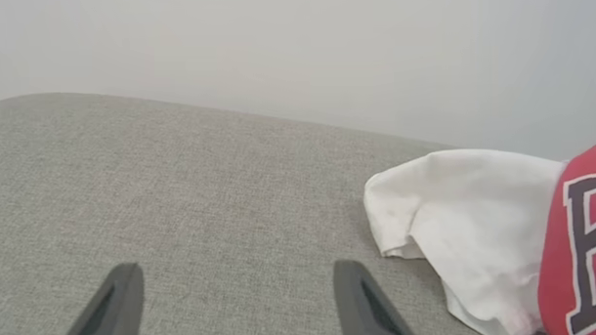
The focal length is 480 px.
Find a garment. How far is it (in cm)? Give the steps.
Position in the image: (458, 201)
Edge pixels: (447, 304), (467, 150)
Apparent size = √((467 - 447)² + (304 - 150)²) = 155 px
Physical size ≈ 7.8 cm
Distance = focal length × physical size / apparent size = 480 × 7.8 / 155 = 24.2 cm
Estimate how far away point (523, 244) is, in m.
0.226
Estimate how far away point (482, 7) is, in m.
0.509
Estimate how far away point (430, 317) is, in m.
0.229
